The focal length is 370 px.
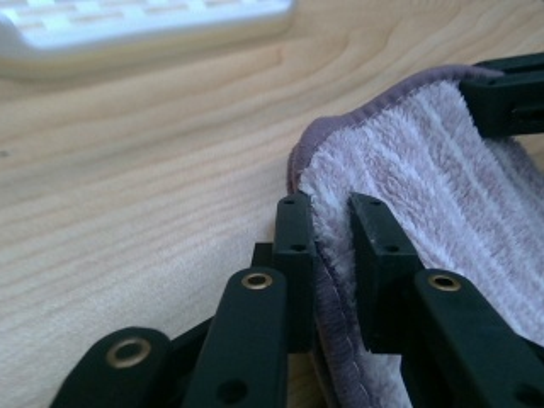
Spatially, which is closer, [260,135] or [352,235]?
[352,235]

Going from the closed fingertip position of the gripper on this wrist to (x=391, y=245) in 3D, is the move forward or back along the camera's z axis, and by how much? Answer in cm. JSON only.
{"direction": "back", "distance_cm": 3.8}

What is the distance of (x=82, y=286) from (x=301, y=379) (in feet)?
0.222

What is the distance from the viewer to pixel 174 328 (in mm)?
107

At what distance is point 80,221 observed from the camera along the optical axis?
0.121 metres

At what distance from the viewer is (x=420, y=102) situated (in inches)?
5.55

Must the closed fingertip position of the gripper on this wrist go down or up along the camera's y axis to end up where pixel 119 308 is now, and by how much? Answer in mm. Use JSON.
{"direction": "down", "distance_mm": 22}

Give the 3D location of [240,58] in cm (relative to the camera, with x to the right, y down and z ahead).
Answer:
(-1.6, -7.4, 18.9)

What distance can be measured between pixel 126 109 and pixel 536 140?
217mm

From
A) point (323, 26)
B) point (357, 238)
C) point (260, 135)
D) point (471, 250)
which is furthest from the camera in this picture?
point (323, 26)

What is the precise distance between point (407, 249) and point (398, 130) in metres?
0.078

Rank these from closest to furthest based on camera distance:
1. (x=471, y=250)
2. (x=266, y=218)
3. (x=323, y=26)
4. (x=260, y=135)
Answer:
(x=471, y=250)
(x=266, y=218)
(x=260, y=135)
(x=323, y=26)

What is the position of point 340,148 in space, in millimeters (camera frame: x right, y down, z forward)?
(23, -18, 123)

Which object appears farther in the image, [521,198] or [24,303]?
[521,198]

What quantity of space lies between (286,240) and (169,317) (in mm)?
51

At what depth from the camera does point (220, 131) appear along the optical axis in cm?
15.6

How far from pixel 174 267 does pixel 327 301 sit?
0.054 metres

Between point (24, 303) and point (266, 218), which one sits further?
point (266, 218)

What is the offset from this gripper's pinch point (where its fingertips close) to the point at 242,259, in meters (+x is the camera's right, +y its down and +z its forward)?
(-0.026, 0.011, 0.011)

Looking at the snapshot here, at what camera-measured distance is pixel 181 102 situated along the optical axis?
0.162 meters

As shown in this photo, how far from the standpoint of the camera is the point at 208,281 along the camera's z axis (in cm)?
11.7

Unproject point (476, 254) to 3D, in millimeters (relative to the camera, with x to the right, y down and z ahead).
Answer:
(66, 16, 114)

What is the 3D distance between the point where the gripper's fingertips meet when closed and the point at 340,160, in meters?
0.023

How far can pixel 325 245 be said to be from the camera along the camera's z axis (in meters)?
0.094

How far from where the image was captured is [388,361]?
3.24 inches

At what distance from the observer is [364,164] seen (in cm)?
12.2

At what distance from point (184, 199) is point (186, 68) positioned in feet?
0.248
